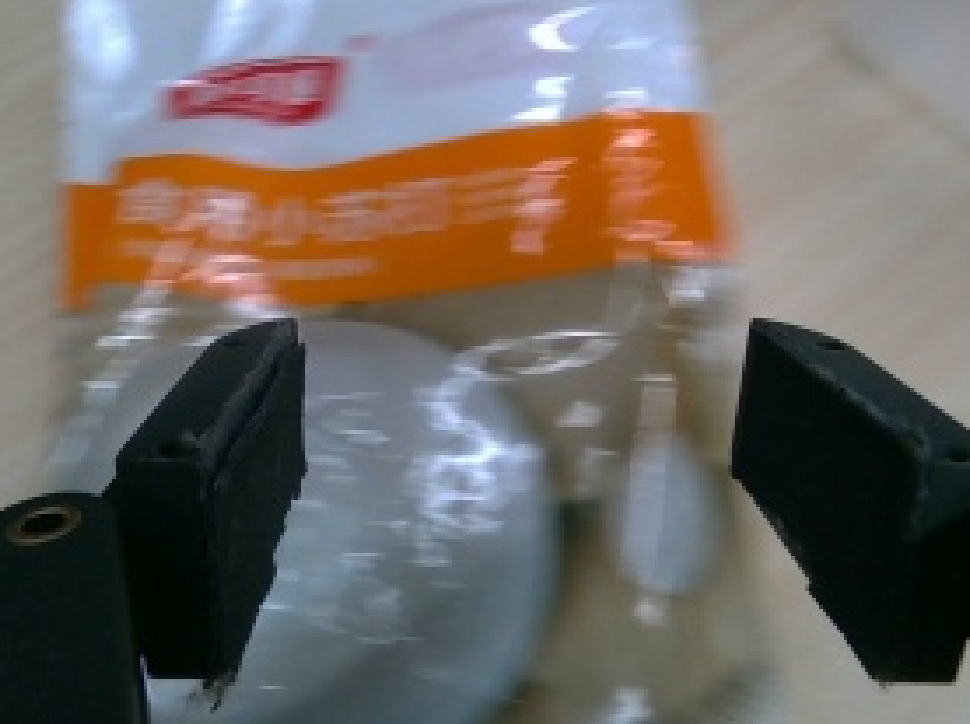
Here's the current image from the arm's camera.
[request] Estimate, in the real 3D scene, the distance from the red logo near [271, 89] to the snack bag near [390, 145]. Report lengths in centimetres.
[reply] 3.8 cm
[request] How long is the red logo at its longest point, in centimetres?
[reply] Approximately 4.4 cm.
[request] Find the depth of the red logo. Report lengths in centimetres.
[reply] Approximately 19.1 cm.
